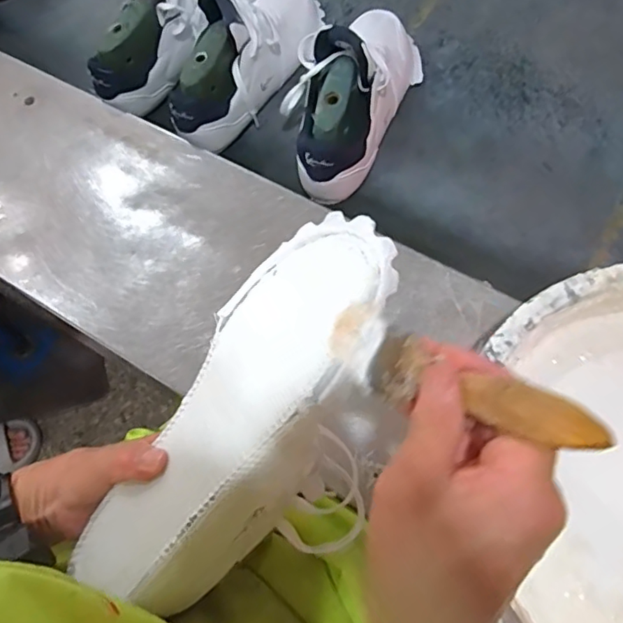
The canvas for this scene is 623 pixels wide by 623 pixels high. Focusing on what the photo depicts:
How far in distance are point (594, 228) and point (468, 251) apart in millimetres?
134

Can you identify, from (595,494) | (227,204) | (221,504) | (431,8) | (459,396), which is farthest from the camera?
(431,8)

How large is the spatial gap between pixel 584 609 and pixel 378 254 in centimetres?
28.9

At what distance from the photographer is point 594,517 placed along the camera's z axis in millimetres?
421

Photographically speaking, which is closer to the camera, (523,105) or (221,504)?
(221,504)

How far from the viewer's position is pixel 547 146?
63.4 centimetres

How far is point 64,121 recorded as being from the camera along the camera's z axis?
0.632 metres

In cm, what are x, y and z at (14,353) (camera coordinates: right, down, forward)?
(-69.1, 9.7, 126.7)

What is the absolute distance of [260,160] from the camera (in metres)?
0.669

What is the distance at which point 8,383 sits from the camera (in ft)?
4.200

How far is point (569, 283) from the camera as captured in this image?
43.7 centimetres

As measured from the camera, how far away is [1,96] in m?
0.656

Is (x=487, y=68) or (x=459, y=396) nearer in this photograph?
(x=459, y=396)

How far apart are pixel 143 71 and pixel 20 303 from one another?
2.630 ft

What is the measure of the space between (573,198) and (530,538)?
0.488 meters

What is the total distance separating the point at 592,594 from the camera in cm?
39.9

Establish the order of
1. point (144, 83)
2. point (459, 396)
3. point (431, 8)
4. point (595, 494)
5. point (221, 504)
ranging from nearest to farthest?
1. point (459, 396)
2. point (221, 504)
3. point (595, 494)
4. point (144, 83)
5. point (431, 8)

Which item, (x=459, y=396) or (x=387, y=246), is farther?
(x=387, y=246)

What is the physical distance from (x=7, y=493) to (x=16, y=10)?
27.67 inches

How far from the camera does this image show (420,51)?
0.700m

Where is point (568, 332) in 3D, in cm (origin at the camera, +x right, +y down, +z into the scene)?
(21.0, 1.6, 45.8)

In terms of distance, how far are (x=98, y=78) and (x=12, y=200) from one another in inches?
6.83

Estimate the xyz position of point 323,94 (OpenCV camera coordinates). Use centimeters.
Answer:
(1.2, -22.6, 55.8)
